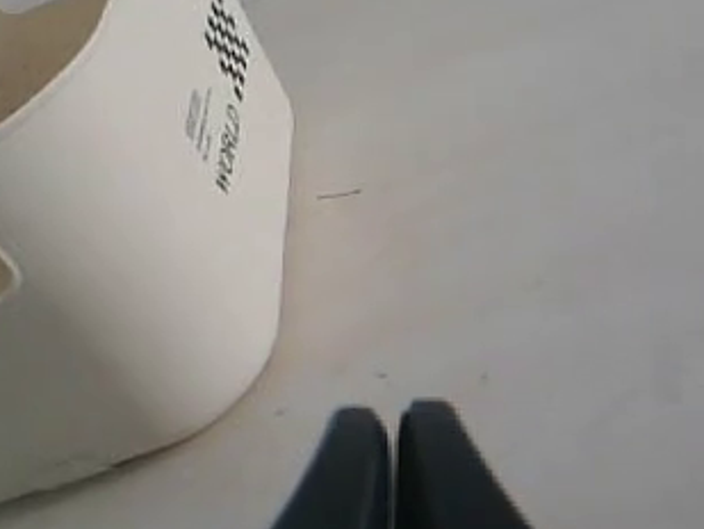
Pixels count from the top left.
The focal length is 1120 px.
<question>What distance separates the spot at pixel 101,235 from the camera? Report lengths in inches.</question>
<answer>13.9</answer>
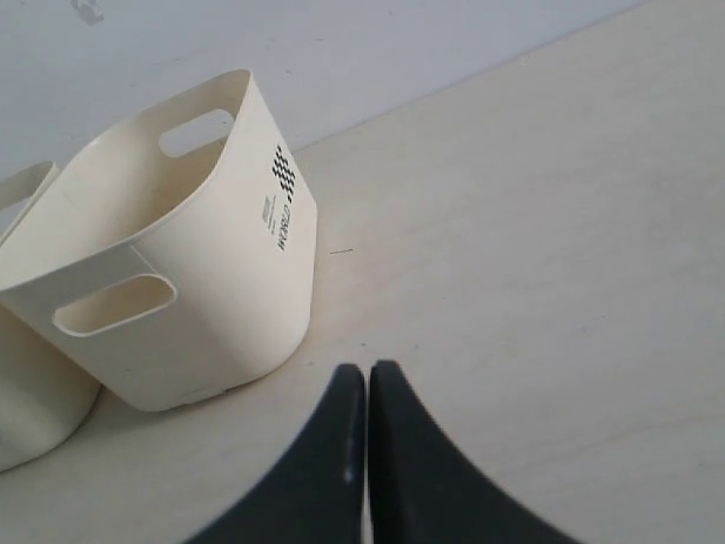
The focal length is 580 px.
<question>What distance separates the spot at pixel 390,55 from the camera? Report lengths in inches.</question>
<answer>24.9</answer>
